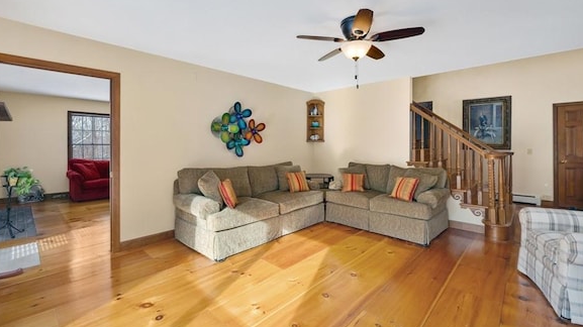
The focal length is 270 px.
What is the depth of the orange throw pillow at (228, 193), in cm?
335.7
